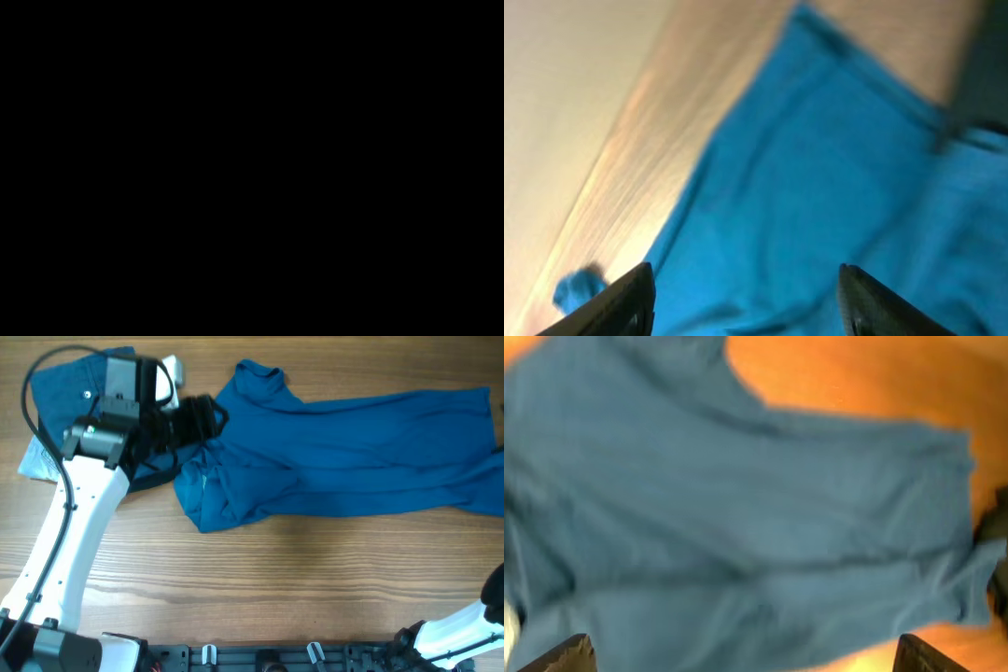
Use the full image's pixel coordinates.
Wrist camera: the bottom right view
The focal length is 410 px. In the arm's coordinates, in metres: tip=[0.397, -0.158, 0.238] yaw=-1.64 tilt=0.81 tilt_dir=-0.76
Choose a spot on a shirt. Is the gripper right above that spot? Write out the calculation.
Shirt: pixel (722, 510)
Going straight down, the gripper lands at: (560, 594)
Offset right in the picture ≈ 0.139 m
Offset up in the picture ≈ 0.076 m
Picture right, in the arm's axes = (cos(yaw), sin(yaw)) = (cos(-1.64), sin(-1.64)) = (-0.069, -0.998)
Picture up, in the arm's axes = (-sin(yaw), cos(yaw)) = (0.998, -0.069)
Move = offset right * picture right + offset up * picture up = 0.139 * (-0.069, -0.998) + 0.076 * (0.998, -0.069) = (0.066, -0.144) m
New position = tip + move = (0.397, -0.158) + (0.066, -0.144) = (0.463, -0.302) m
Distance to move = sqrt(0.066^2 + (-0.144)^2) = 0.158 m
Lined up (within 0.02 m)? 0.158 >= 0.02, so no
